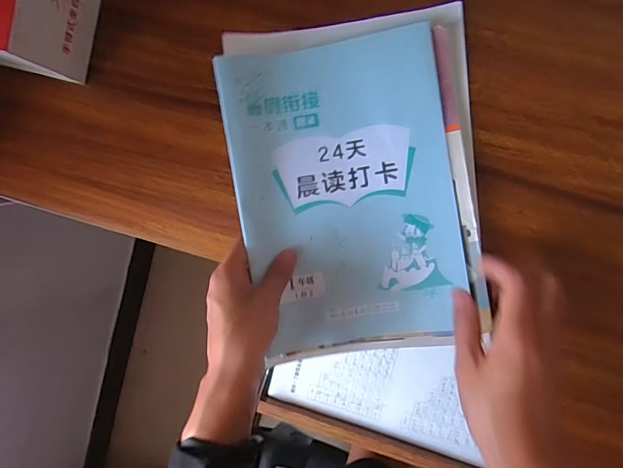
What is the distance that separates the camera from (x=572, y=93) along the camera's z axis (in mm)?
356

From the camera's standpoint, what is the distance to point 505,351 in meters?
0.279

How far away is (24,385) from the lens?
2.907 ft

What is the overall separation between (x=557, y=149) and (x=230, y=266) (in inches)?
11.47

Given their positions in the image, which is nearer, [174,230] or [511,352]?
[511,352]

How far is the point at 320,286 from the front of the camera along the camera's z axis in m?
0.377

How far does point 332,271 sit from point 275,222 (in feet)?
0.219

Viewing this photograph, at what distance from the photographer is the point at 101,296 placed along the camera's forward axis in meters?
1.059

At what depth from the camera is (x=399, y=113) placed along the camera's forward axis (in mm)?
363

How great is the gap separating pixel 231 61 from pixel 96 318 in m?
0.913

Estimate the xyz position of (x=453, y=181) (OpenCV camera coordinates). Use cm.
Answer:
(12.1, -4.5, 36.0)

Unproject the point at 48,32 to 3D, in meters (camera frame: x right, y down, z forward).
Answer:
(-0.221, -0.170, 0.356)

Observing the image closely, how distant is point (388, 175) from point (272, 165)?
0.102 metres

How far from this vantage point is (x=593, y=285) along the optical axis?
1.178 ft

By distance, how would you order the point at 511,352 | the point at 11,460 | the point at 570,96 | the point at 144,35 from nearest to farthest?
the point at 511,352 → the point at 570,96 → the point at 144,35 → the point at 11,460

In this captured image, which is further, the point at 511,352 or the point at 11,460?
the point at 11,460

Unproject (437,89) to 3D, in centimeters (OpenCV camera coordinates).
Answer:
(10.6, -12.2, 35.5)

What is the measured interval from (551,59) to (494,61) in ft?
0.150

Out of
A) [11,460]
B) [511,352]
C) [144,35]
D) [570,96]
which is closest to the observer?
[511,352]

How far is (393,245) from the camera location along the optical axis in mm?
373

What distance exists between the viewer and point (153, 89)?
40.1cm

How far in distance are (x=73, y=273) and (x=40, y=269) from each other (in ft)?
0.286

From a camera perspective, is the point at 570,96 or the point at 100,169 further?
the point at 100,169
